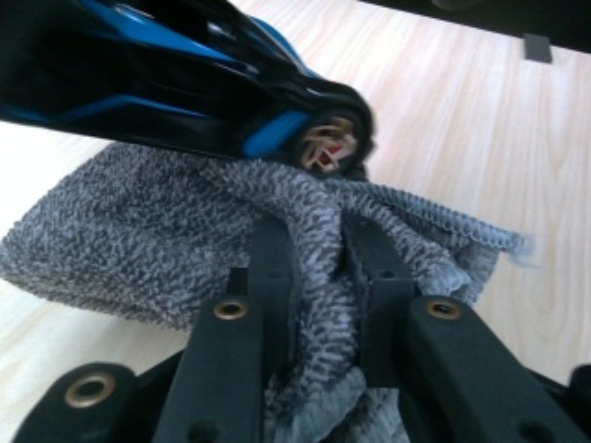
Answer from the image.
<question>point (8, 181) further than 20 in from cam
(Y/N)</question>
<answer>N</answer>
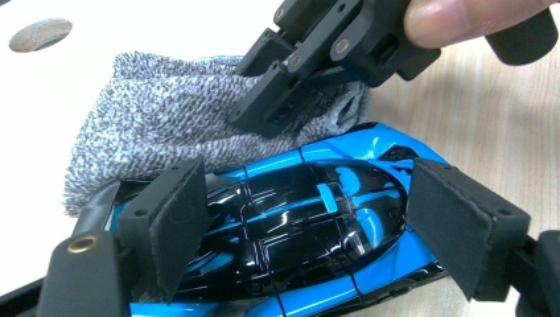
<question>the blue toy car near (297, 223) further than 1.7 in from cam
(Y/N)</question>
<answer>Y</answer>
